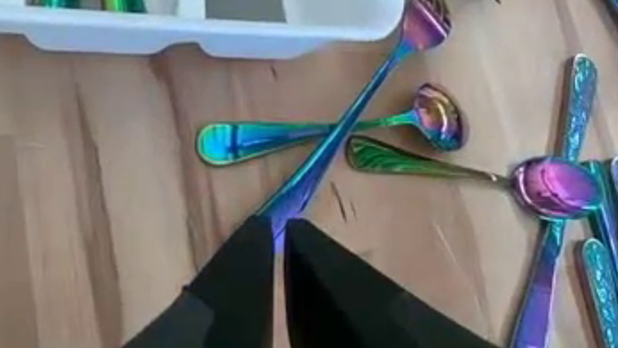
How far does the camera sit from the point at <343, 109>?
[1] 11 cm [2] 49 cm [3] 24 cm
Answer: 3
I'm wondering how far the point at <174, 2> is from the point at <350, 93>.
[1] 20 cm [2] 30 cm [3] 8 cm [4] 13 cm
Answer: 3
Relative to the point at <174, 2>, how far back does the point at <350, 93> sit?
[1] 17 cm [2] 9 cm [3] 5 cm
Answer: 3
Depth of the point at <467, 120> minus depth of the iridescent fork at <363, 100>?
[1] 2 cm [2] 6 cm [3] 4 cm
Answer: 3
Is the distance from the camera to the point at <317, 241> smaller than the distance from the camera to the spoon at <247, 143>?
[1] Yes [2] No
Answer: 1
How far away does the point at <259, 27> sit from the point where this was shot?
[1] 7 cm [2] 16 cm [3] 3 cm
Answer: 2
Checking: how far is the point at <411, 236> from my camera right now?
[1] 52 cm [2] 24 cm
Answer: 2
